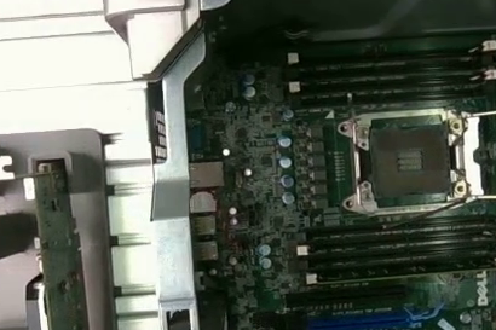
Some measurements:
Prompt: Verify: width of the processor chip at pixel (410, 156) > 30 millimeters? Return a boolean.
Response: True

